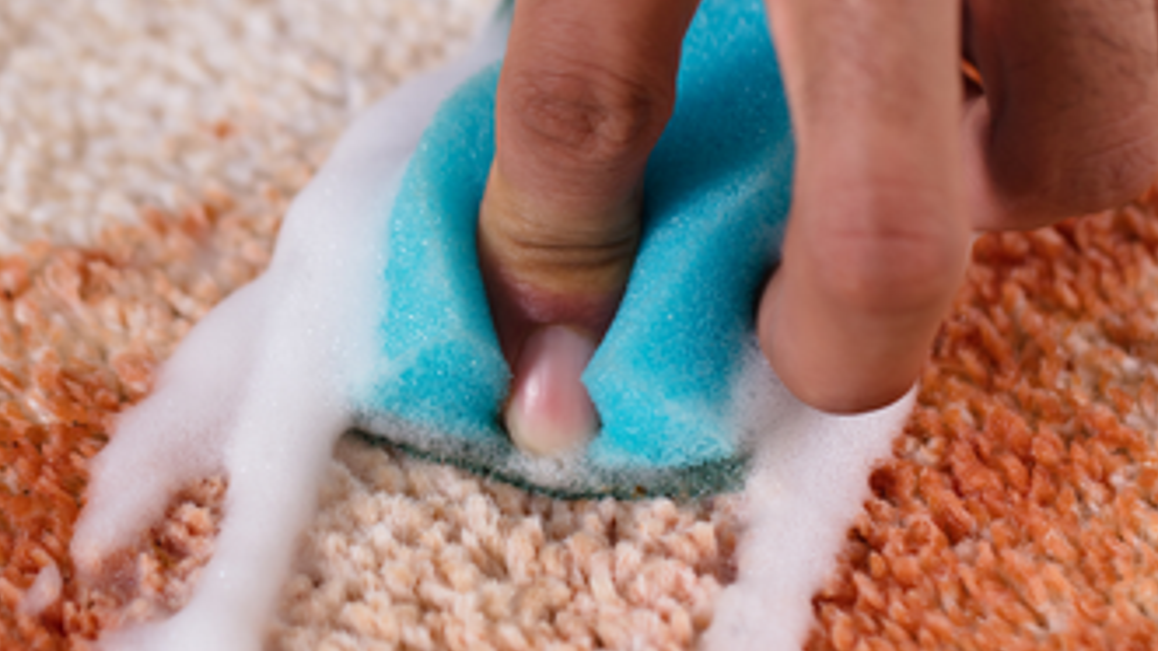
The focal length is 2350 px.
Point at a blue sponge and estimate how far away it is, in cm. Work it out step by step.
Position in the image: (662, 295)
Edge pixels: (439, 456), (781, 85)
Size in the image = √((781 - 439)² + (456 - 85)²) = 505 px
Actual size ≈ 6.3 cm
Distance from the camera = focal length · actual size / size in the image = 2350 · 6.3 / 505 = 29.3 cm
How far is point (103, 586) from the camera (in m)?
0.287
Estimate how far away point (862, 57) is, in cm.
24.6
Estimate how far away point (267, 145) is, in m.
0.347
